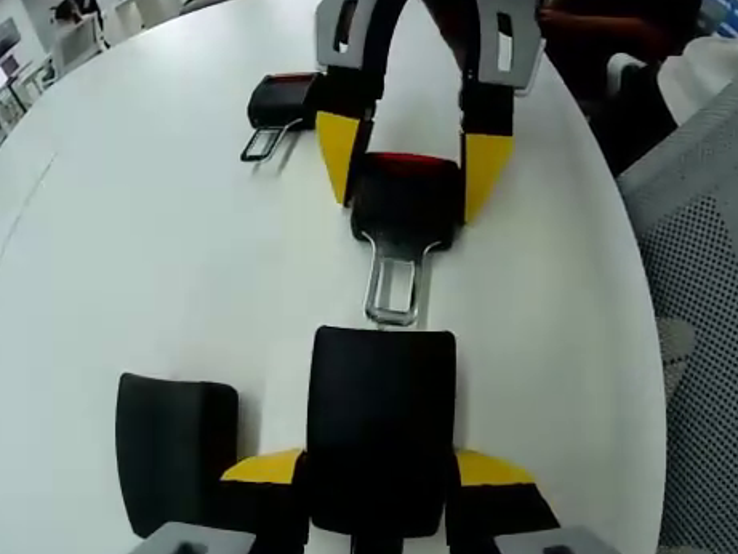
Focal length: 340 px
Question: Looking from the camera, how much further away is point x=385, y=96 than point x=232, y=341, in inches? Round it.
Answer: 3

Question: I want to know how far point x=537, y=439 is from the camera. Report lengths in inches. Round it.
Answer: 5

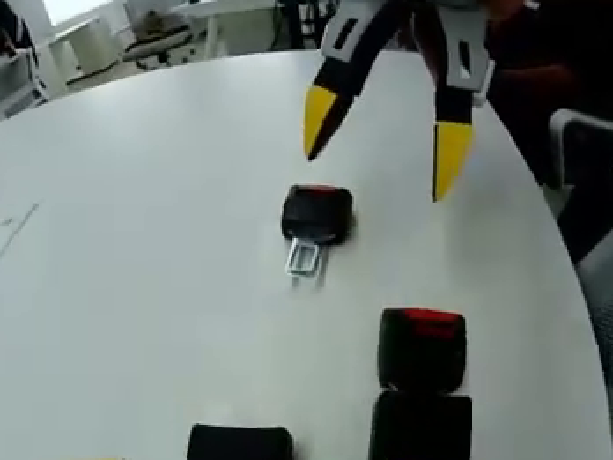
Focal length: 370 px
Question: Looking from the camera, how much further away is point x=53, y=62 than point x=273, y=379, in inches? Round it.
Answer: 114

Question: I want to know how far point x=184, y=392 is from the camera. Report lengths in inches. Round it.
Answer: 8

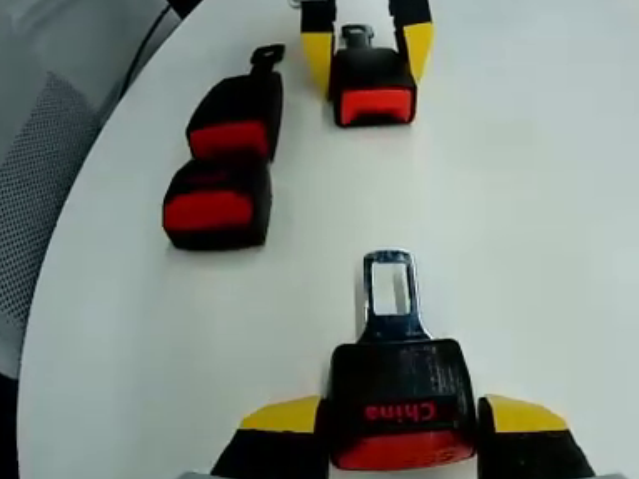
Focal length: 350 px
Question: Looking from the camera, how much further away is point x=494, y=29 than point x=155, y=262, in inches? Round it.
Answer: 6

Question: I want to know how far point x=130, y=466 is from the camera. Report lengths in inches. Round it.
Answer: 5

